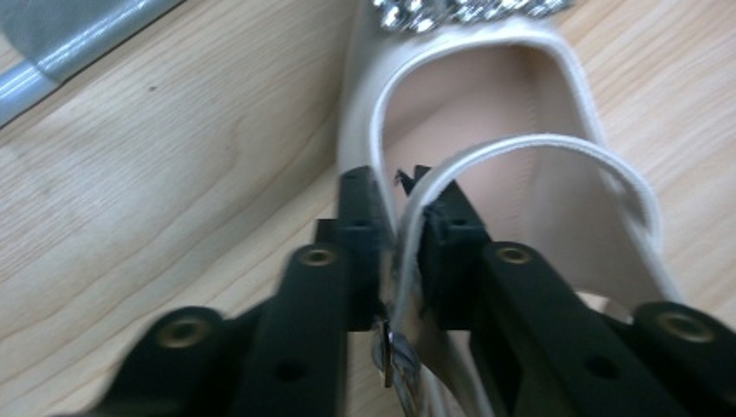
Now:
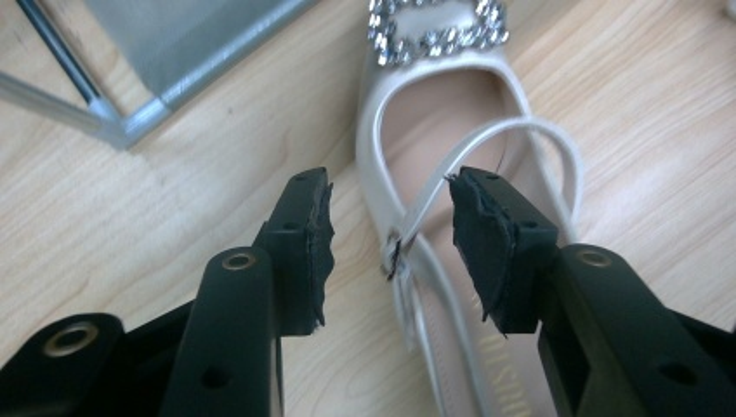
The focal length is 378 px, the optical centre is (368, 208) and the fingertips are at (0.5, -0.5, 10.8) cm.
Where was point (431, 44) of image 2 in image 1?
[463, 3]
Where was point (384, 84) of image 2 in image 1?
[389, 59]
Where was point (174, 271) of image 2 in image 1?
[68, 322]
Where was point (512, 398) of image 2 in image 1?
out of view
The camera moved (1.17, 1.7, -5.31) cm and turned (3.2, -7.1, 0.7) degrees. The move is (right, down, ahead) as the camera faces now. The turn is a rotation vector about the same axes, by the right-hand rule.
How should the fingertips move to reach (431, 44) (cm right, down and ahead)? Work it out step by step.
Match in image 1: (463, 3)
Lens distortion: small
With the camera's turn undone = (463, 3) rotated by (-3.2, 7.1, -0.7) degrees = (509, 21)
Parallax in x = 509 - 431 = 78 px
Pixels from centre = 509 - 368 = 141 px
Depth = (focal length × move right - pixels from centre × move ahead) / parallax = (378 × 1.17 - 141 × (-5.31)) / 78 = (442.26 - (-748.71)) / 78 = 1190.97 / 78 = 15.3 cm
Right of the camera = (x - centre x) × depth / focal length = (431 - 368) × 15.3 / 378 = 2.6 cm
Down from the camera = (y - centre y) × depth / focal length = (44 - 208) × 15.3 / 378 = -6.6 cm
From the fingertips = (right, down, depth) - fingertips = (2.6, -6.6, 15.3) - (0.5, -0.5, 10.8) = (2.1, -6.1, 4.5) cm
If I closed now, would that point be between the fingertips? no
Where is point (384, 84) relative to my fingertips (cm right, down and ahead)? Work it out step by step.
Match in image 1: (389, 59)
Lens distortion: small
With the camera's turn undone = (389, 59) rotated by (-3.2, 7.1, -0.7) degrees = (434, 80)
Parallax in x = 434 - 384 = 50 px
Pixels from centre = 434 - 368 = 66 px
Depth = (focal length × move right - pixels from centre × move ahead) / parallax = (378 × 1.17 - 66 × (-5.31)) / 50 = (442.26 - (-350.46)) / 50 = 792.72 / 50 = 15.9 cm
Right of the camera = (x - centre x) × depth / focal length = (384 - 368) × 15.9 / 378 = 0.7 cm
Down from the camera = (y - centre y) × depth / focal length = (84 - 208) × 15.9 / 378 = -5.2 cm
From the fingertips = (right, down, depth) - fingertips = (0.7, -5.2, 15.9) - (0.5, -0.5, 10.8) = (0.2, -4.7, 5.1) cm
If I closed now, would that point be between the fingertips? no
